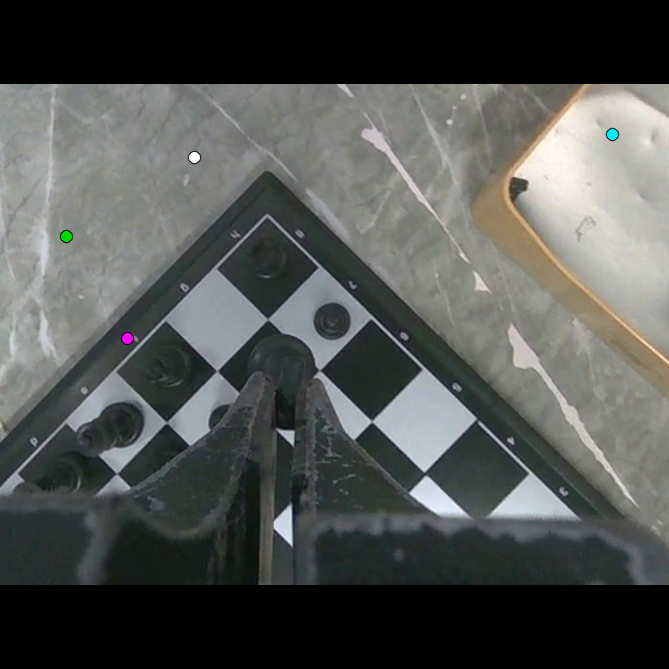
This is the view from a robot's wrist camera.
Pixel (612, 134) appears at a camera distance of 28.7 centimetres.
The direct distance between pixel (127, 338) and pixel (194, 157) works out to 8.9 centimetres.
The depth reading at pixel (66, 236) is 28.9 centimetres.
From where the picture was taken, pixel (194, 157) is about 28.8 centimetres away.
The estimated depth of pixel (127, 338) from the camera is 27.4 centimetres.
